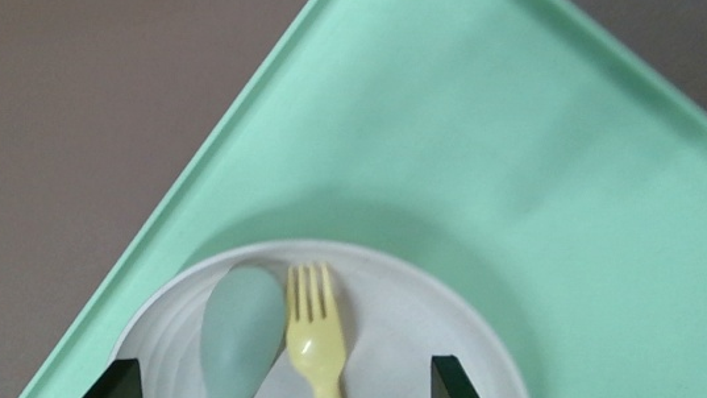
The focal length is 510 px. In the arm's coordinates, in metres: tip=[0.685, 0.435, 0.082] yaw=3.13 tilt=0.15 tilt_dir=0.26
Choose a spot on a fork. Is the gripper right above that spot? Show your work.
Fork: at (320, 369)
Where the gripper would land: (316, 288)
Gap right in the image ≈ 0.001 m
Gap up in the image ≈ -0.038 m
Image right, in the arm's axes = (cos(yaw), sin(yaw)) = (cos(3.13), sin(3.13)) = (-1.000, 0.012)
Image up, in the arm's axes = (-sin(yaw), cos(yaw)) = (-0.012, -1.000)
Move = gap right × image right + gap up × image up = 0.001 × (-1.000, 0.012) + (-0.038) × (-0.012, -1.000) = (-0.001, 0.038) m
Target = tip + move = (0.685, 0.435) + (-0.001, 0.038) = (0.684, 0.473) m
Length of the move = √((-0.001)² + 0.038²) = 0.038 m
Lined up (within 0.02 m)? 0.038 ≥ 0.02, so no
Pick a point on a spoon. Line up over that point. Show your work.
Spoon: at (236, 341)
Where the gripper would land: (316, 288)
Gap right in the image ≈ -0.033 m
Gap up in the image ≈ -0.018 m
Image right, in the arm's axes = (cos(yaw), sin(yaw)) = (cos(3.13), sin(3.13)) = (-1.000, 0.012)
Image up, in the arm's axes = (-sin(yaw), cos(yaw)) = (-0.012, -1.000)
Move = gap right × image right + gap up × image up = -0.033 × (-1.000, 0.012) + (-0.018) × (-0.012, -1.000) = (0.033, 0.018) m
Target = tip + move = (0.685, 0.435) + (0.033, 0.018) = (0.718, 0.453) m
Length of the move = √(0.033² + 0.018²) = 0.038 m
Lined up before the move (within 0.02 m)? 0.038 ≥ 0.02, so no
